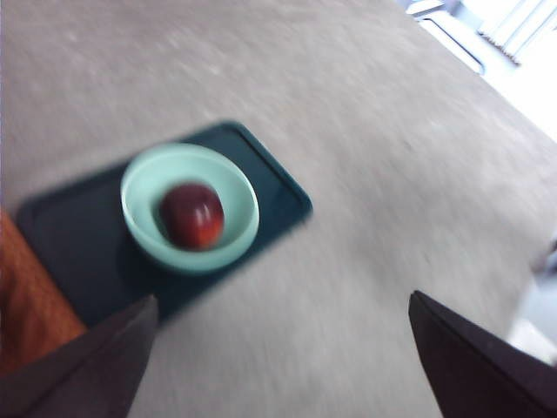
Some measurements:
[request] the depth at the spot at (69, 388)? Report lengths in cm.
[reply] 8.0 centimetres
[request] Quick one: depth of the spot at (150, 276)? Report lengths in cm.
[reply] 36.7 centimetres
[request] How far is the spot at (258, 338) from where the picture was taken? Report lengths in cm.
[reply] 37.2 centimetres
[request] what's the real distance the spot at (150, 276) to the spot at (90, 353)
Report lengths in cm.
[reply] 29.2 centimetres
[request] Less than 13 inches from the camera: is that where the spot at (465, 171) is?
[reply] No
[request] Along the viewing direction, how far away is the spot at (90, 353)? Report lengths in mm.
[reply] 88 millimetres
